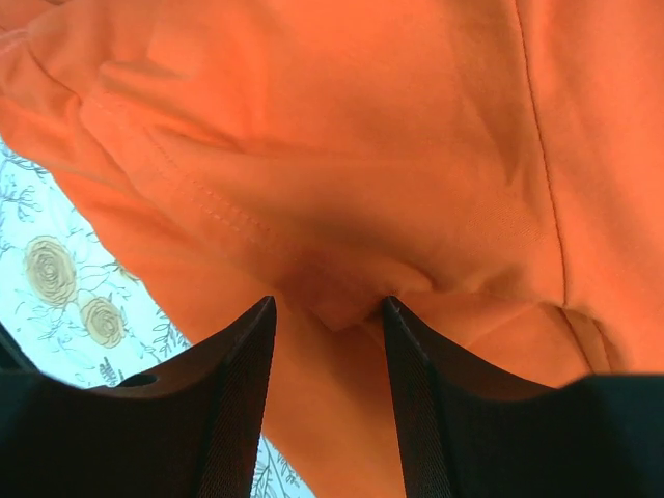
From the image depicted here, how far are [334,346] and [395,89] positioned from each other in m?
0.10

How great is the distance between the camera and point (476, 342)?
14.7cm

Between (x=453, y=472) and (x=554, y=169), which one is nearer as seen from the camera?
(x=453, y=472)

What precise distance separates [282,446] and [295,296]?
0.247 ft

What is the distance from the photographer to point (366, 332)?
15.7cm

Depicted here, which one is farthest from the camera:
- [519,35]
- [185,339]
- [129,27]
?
[185,339]

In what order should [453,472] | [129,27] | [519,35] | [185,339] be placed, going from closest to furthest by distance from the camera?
1. [453,472]
2. [519,35]
3. [129,27]
4. [185,339]

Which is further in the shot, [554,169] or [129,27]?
[129,27]

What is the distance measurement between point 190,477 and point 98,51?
0.541 ft

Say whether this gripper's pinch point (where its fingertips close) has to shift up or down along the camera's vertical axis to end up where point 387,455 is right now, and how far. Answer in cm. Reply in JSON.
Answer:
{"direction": "down", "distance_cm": 6.6}

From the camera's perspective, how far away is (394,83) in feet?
0.44

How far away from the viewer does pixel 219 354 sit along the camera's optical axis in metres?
0.09

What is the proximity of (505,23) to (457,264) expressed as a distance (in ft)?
0.23

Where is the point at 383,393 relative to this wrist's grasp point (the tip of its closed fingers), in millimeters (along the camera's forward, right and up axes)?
(15, 22, -37)

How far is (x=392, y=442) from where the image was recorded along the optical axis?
0.17 meters

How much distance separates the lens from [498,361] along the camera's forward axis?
0.478ft

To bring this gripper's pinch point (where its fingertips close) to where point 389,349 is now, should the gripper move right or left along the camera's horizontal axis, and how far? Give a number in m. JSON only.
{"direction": "right", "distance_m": 0.021}

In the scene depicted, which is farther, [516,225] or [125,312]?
[125,312]

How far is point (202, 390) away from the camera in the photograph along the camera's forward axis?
2.77 inches

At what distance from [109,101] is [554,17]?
15.5 centimetres

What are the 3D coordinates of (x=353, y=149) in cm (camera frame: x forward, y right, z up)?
(14.3, 0.7, 3.6)

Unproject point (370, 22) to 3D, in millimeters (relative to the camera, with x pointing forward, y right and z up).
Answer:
(133, 13, 76)

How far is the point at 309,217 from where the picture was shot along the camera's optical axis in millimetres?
143

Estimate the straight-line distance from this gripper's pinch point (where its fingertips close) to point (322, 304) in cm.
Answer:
0.4

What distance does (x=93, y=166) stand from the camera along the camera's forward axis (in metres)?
0.17

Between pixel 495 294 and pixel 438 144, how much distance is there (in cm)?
5.2

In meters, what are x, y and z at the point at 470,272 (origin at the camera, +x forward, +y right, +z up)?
(0.130, 0.044, -0.006)
